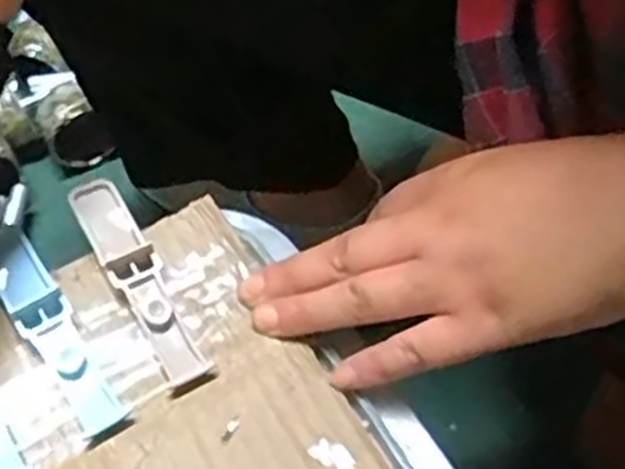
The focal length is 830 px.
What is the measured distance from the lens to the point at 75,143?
0.706m

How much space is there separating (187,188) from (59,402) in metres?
0.312

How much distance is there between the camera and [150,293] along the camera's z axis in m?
0.333

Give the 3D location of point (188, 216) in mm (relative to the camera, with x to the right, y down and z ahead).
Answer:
(-54, -8, 362)

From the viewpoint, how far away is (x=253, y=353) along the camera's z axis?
0.332 m

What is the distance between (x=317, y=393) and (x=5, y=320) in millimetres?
131

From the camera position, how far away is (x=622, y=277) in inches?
10.48

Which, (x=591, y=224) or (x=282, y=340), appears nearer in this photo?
(x=591, y=224)

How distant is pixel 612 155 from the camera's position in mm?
276

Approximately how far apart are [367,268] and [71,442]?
12.8 cm

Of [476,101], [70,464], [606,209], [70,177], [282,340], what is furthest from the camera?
[70,177]

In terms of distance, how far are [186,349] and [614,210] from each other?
0.166 m

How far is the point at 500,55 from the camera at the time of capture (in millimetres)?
367

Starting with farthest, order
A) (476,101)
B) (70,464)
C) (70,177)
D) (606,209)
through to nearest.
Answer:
(70,177)
(476,101)
(70,464)
(606,209)

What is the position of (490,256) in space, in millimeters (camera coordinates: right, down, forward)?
(62, 8, 291)

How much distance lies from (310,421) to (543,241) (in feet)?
0.359

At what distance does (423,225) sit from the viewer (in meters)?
0.308

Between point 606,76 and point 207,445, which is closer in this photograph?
point 207,445

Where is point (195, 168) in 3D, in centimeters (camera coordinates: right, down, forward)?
(-8.6, -4.9, 61.1)

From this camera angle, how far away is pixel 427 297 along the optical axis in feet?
0.991

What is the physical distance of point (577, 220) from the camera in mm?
276

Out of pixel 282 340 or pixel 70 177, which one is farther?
pixel 70 177

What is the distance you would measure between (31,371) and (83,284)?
43mm
